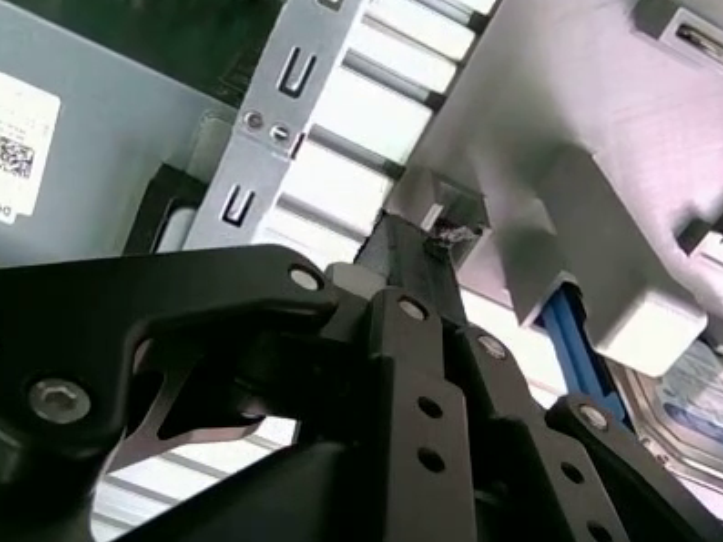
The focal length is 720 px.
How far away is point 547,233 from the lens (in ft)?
1.21

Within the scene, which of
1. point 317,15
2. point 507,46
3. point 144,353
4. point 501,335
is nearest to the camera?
point 144,353

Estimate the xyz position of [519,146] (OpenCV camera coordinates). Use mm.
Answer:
(76, -59, 348)

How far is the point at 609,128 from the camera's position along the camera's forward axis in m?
0.34

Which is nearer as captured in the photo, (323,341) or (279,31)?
(323,341)

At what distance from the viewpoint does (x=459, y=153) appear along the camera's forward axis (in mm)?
351

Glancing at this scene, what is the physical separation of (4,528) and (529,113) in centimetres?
31.1

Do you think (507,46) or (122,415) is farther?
(507,46)

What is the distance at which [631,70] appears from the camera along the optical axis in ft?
1.08

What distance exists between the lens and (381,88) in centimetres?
34.1

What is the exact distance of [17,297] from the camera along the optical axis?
82 mm

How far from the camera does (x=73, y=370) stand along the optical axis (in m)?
0.08

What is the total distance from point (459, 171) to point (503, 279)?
0.220 ft

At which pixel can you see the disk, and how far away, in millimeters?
[718,408], 304 millimeters

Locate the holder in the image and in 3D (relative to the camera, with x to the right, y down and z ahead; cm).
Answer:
(612,270), at (8.8, 0.0, 25.3)

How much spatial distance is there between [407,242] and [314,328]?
48 millimetres

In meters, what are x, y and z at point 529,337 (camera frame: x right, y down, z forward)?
(0.095, 0.038, 0.408)

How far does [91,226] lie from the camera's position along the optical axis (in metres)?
0.20

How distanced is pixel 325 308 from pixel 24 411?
55mm
